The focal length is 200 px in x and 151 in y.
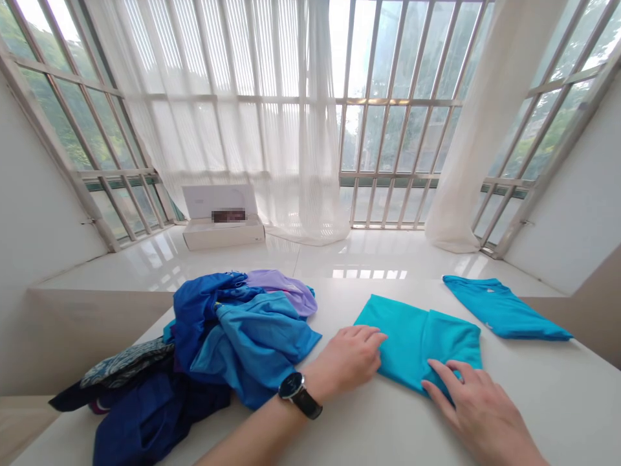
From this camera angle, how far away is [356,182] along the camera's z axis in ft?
3.619

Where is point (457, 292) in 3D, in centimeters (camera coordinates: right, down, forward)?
(40.9, 21.7, 53.2)

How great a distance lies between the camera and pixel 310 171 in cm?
101.4

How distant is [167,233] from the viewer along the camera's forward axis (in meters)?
1.358

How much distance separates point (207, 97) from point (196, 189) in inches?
20.61

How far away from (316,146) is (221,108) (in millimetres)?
475

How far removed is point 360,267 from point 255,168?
42.65 inches

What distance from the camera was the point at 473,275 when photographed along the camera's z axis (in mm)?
960

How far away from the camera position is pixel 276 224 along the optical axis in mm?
1217

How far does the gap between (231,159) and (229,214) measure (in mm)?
374

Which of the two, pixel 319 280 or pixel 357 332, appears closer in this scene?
pixel 357 332

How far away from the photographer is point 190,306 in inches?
12.90

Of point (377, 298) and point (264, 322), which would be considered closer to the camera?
point (264, 322)

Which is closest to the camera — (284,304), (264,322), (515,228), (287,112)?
(264,322)

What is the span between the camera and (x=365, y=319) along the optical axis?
0.441 metres

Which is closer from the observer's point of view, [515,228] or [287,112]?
[515,228]

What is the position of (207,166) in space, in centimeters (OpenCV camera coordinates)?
(-54.4, -47.0, 109.6)

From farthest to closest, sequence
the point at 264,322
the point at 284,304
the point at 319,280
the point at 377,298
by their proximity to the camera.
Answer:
the point at 319,280 → the point at 377,298 → the point at 284,304 → the point at 264,322

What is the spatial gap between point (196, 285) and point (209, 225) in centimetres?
82.8

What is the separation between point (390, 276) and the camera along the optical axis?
4.789 ft

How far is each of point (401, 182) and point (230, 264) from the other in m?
1.302

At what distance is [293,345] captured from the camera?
0.362 m

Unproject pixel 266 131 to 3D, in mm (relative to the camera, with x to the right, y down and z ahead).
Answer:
(-206, -641, 965)
